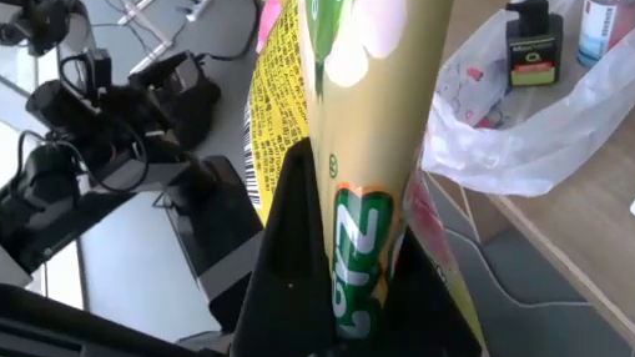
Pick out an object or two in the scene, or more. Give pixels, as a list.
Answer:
- snack packet (364, 101)

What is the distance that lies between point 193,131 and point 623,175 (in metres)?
1.648

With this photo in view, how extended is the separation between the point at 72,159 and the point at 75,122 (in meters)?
0.059

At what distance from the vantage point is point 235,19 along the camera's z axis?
2.201 metres

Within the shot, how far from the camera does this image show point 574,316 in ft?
3.379

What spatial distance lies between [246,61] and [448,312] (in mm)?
2041

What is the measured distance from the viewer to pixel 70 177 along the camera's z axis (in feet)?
1.837

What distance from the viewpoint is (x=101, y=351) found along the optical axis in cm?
31.2

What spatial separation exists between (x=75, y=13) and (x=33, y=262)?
1173mm

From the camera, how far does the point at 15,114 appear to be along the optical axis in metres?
2.452

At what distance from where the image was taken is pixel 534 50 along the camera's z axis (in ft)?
1.650

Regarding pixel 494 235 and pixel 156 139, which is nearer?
pixel 156 139

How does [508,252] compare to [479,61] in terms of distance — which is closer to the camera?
[479,61]

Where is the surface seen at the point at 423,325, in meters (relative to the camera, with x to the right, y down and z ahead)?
(0.019, 0.026, 0.075)

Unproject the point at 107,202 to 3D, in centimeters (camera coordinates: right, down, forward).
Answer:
(-33.3, 3.8, 61.6)

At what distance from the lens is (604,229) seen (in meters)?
0.484

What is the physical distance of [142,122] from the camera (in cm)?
58.1

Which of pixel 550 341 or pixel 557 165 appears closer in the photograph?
pixel 557 165
